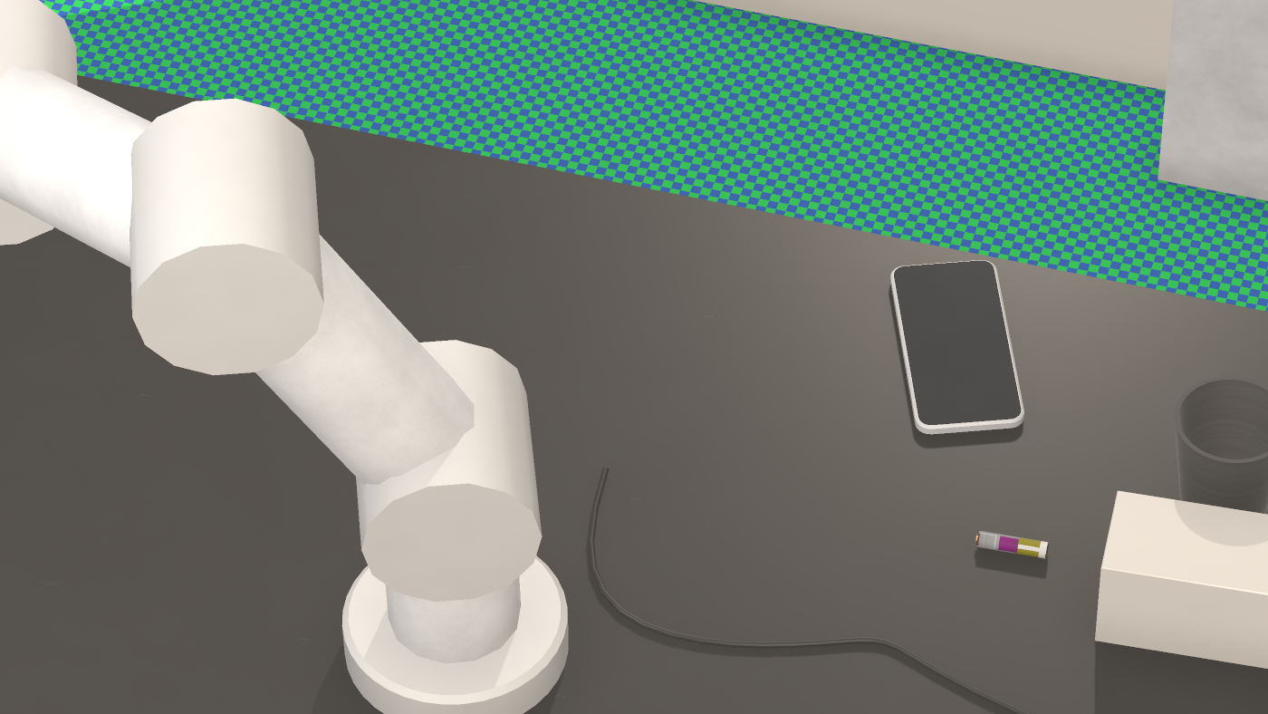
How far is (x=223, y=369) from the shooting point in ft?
8.994

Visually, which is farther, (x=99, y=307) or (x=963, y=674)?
(x=99, y=307)

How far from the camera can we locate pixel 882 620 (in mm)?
3038

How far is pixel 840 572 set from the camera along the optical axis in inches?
120.67

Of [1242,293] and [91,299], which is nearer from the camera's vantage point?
[91,299]

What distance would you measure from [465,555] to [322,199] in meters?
0.486

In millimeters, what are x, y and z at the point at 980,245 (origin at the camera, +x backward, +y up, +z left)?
(-4447, 101, -314)

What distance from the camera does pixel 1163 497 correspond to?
118.51 inches

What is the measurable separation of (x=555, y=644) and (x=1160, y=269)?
1.550 metres

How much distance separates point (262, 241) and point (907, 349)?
634 millimetres

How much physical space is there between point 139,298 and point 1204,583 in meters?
0.693

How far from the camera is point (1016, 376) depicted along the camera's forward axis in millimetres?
3166

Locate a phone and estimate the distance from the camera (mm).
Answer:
(956, 347), 3183 mm

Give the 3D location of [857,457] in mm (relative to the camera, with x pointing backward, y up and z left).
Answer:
(-3130, -64, -142)

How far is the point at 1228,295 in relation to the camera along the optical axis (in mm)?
4399

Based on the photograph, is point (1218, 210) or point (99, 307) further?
point (1218, 210)

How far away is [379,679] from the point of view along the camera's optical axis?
2970 millimetres

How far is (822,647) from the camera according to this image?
302.4 centimetres
